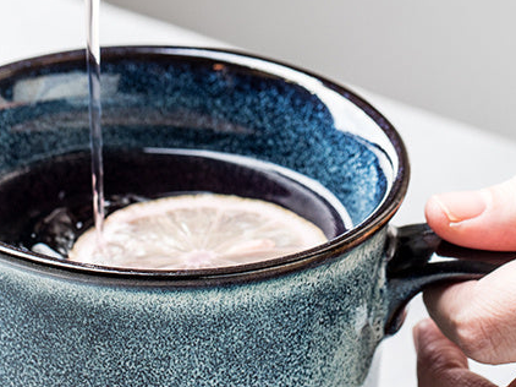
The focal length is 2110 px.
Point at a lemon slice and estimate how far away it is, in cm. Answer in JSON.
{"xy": [197, 234], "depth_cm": 43.2}
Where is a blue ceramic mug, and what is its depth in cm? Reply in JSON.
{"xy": [164, 360], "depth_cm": 36.3}
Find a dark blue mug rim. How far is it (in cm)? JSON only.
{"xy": [152, 277], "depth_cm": 35.6}
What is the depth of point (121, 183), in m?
0.453
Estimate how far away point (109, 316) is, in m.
0.360
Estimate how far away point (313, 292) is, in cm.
36.8
